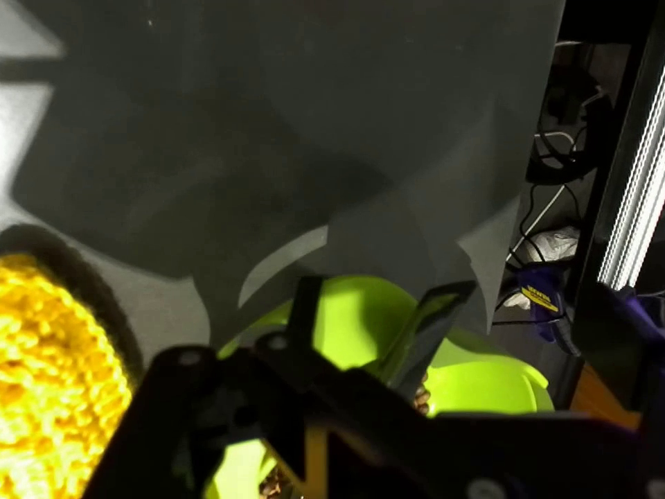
The image puts pixel (341,45) at a depth of 21.8 cm.
From the camera's viewpoint, the farther of pixel (366,207) and pixel (57,308) is pixel (366,207).
The camera sees pixel (136,459) at a depth of 8.4 cm.
Depth-wise, pixel (508,184) exceeds pixel (116,342) by 7.2 cm.
Pixel (508,184) lies at a distance from pixel (116,342) of about 22.3 cm.
